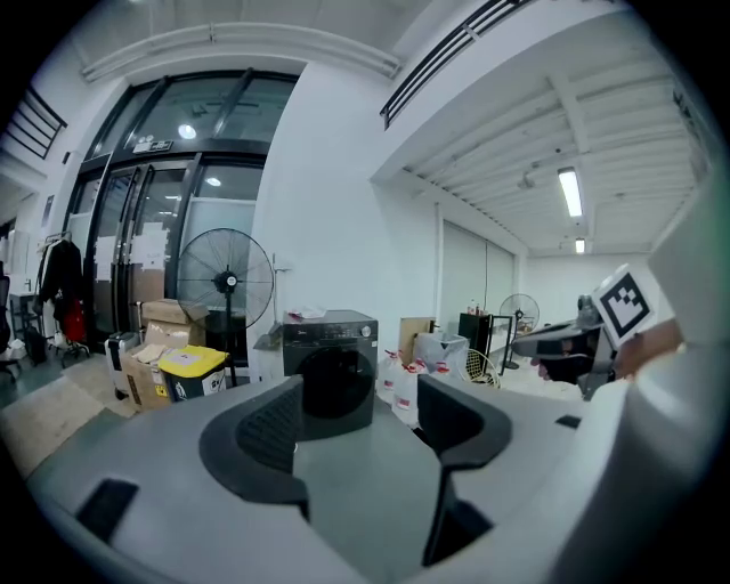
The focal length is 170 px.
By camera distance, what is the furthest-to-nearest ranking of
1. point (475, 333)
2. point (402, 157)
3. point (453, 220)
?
point (453, 220) > point (475, 333) > point (402, 157)

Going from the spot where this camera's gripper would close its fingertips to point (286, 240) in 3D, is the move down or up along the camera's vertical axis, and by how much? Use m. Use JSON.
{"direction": "up", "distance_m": 0.564}

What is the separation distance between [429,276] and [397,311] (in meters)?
0.73

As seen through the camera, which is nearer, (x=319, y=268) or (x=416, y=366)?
(x=416, y=366)

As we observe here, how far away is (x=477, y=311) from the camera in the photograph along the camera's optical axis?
259.3cm

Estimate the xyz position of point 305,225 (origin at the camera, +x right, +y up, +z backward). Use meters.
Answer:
(-0.601, 0.679, -1.629)

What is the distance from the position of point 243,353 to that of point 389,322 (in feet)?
5.93

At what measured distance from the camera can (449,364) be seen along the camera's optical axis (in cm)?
180.2

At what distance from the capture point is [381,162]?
5.379 feet

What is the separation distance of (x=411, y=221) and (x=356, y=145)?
1.24 meters

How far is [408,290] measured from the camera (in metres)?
2.22

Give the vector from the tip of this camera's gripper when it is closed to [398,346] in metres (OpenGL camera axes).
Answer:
(0.441, -0.659, -2.080)

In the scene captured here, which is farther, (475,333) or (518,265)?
(518,265)

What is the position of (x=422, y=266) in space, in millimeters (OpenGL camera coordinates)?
(806, 360, -2312)

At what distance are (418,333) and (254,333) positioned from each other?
1.96m

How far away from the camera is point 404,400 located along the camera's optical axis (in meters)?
1.32

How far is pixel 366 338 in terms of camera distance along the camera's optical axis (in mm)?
1095

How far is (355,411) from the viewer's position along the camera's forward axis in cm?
109.1

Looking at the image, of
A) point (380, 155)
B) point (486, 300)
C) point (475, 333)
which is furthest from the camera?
point (486, 300)

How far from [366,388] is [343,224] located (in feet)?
5.22

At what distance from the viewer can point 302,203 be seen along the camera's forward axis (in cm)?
160.5

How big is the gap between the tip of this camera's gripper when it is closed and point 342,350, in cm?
96.8

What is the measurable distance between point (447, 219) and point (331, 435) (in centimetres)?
323.6

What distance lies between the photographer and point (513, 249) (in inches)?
154.39

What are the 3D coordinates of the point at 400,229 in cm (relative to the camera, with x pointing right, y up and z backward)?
(47.0, 80.8, -213.0)

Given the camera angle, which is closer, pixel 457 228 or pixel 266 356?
pixel 266 356

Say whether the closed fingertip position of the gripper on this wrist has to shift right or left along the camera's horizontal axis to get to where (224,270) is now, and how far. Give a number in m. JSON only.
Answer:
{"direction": "left", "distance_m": 1.114}
